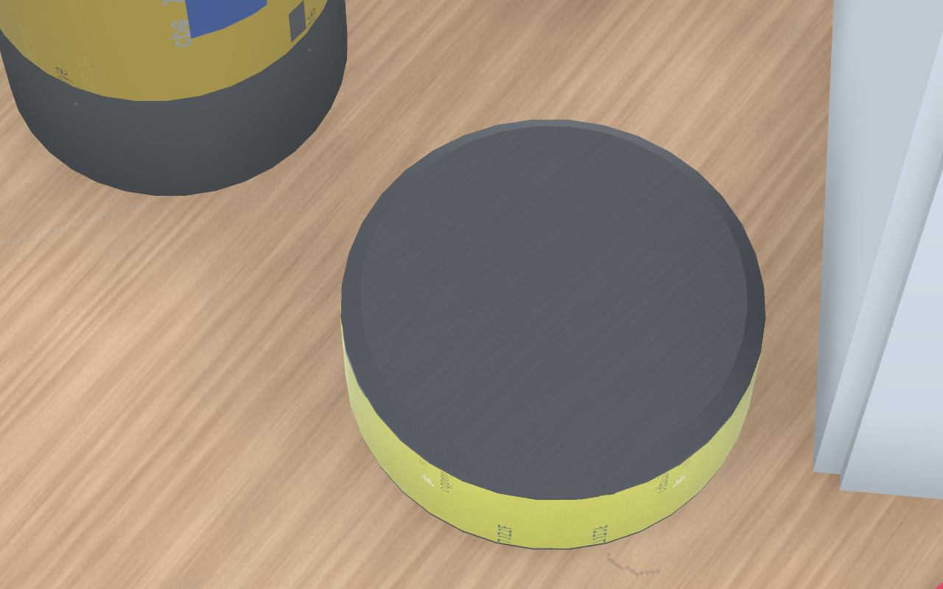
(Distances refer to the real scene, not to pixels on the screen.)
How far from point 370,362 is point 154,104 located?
0.237ft

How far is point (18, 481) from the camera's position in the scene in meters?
0.557

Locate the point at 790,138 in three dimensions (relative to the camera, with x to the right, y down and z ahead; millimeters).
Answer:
(70, -34, 595)

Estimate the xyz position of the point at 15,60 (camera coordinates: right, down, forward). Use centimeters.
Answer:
(-9.5, -4.9, 56.5)

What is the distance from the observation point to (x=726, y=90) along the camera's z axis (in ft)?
1.970

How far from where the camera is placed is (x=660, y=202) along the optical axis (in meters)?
0.548

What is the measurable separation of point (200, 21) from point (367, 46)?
0.082 m

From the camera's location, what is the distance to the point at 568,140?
554mm

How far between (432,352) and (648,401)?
0.043 m

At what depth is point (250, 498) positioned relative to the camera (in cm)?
55.6

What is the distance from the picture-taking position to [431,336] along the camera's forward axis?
21.01 inches

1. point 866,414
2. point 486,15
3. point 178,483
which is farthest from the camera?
point 486,15

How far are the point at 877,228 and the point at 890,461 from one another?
0.266ft

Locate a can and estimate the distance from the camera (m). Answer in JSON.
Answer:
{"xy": [551, 333], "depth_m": 0.534}

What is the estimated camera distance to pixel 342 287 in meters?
0.543

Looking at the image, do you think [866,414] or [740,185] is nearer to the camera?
[866,414]

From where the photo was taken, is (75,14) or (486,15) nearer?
(75,14)

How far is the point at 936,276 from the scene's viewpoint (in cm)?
47.1
